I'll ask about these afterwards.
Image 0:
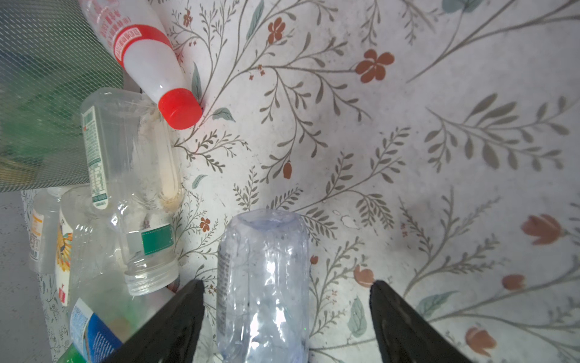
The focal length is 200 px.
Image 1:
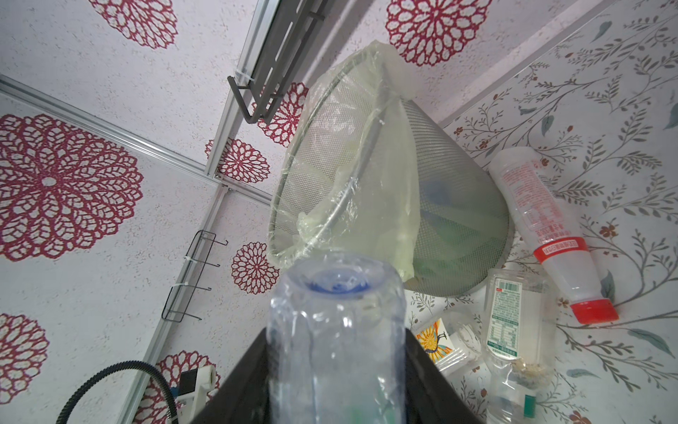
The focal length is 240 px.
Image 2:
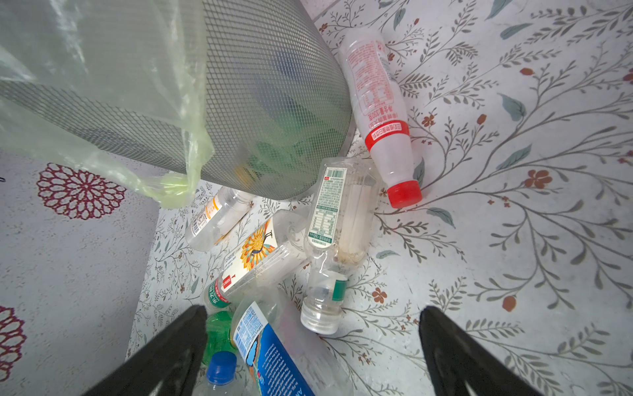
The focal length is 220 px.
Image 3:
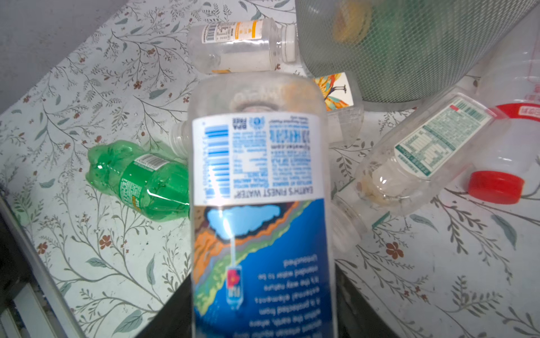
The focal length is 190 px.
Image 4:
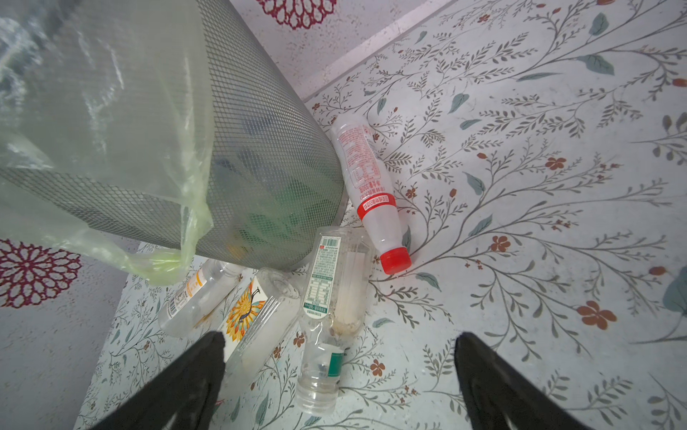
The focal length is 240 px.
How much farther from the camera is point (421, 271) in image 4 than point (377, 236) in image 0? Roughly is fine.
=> 13 centimetres.
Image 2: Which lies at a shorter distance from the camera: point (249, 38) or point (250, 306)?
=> Point (249, 38).
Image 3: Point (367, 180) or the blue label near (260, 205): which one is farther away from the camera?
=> Point (367, 180).
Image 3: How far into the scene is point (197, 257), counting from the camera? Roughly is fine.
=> 6 centimetres.
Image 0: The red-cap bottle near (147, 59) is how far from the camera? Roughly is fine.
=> 17 centimetres.
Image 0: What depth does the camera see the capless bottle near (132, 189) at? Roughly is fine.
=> 17 centimetres.
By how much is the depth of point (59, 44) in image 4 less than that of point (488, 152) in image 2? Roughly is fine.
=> 9 centimetres.
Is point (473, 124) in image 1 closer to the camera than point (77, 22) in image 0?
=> No.
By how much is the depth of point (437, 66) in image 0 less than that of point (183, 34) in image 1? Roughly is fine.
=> 38 centimetres.
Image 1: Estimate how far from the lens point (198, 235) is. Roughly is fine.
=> 74 centimetres.
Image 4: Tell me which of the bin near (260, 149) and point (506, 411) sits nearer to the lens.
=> Point (506, 411).
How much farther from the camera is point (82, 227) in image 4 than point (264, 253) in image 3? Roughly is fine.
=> 10 centimetres.
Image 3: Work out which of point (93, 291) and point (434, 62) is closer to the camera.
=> Point (434, 62).
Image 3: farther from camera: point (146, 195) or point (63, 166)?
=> Point (63, 166).
